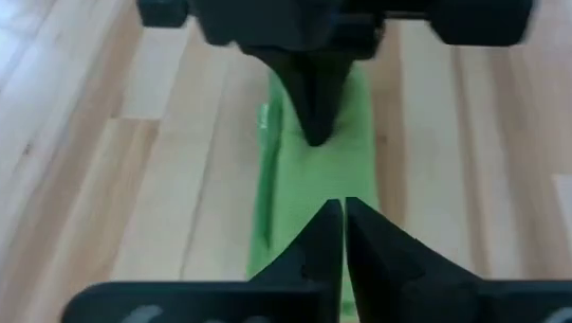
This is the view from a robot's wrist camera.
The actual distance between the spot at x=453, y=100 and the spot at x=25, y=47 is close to 15.0 inches.
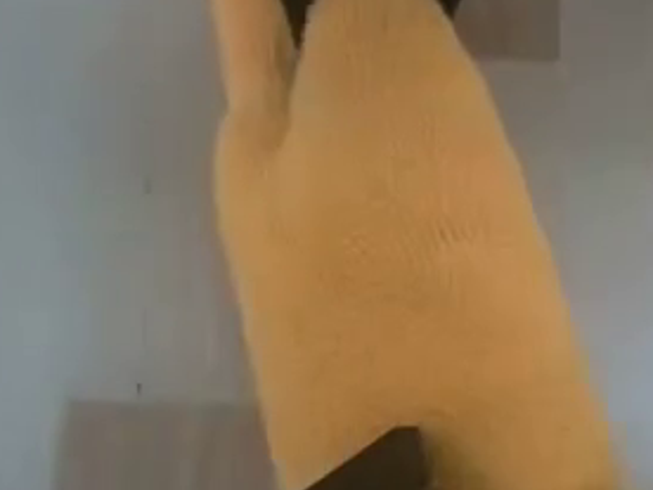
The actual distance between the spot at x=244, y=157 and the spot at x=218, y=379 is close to 1.7 inches.
